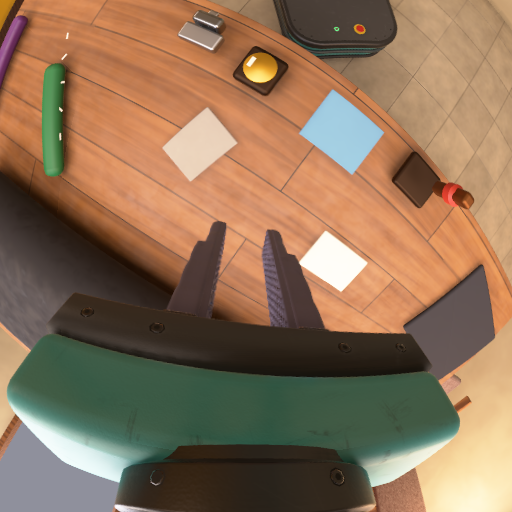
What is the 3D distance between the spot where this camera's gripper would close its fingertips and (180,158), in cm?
37.0

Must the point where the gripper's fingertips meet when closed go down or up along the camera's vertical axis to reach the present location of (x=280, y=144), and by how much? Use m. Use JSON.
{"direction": "up", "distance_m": 0.208}

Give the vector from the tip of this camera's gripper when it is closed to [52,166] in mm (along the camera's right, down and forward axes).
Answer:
(-487, -205, 249)

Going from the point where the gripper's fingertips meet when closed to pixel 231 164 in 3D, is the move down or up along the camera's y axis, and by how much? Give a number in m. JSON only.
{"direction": "up", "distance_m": 0.173}

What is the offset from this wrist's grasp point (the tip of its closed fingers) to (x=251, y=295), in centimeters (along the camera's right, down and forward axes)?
(-0.2, 11.2, 42.5)

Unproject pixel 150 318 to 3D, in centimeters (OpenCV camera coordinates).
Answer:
(-3.2, 1.9, 7.2)

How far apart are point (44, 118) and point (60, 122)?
4.6 centimetres

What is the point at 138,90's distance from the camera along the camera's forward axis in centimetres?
42.7

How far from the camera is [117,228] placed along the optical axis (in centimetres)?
57.1

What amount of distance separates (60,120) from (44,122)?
4.3cm

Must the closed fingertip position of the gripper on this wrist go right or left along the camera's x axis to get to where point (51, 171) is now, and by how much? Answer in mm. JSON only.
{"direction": "left", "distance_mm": 494}

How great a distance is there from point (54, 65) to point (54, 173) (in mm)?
278

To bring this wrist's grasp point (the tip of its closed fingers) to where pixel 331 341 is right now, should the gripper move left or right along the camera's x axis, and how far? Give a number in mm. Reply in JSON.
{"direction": "right", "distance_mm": 34}

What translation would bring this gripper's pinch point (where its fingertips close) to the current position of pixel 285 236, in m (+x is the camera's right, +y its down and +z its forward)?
(0.074, -0.029, 0.352)

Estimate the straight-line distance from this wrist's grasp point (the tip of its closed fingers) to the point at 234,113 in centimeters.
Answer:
36.4

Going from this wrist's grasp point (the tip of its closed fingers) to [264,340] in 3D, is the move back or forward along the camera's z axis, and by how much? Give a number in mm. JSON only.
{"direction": "back", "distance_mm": 134}

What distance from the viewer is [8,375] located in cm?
137.6

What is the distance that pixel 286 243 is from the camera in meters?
0.57

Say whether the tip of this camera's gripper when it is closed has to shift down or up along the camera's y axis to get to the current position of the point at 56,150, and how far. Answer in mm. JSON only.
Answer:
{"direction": "up", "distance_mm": 242}

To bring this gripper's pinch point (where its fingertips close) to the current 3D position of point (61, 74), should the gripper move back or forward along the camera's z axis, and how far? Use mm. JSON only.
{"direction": "forward", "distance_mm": 164}
